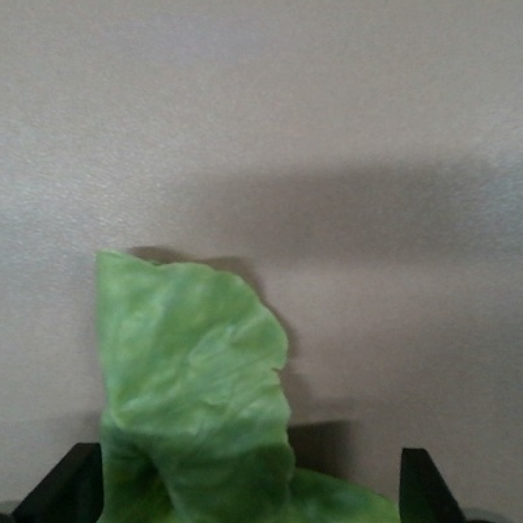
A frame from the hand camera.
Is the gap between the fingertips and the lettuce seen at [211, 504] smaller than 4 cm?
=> yes
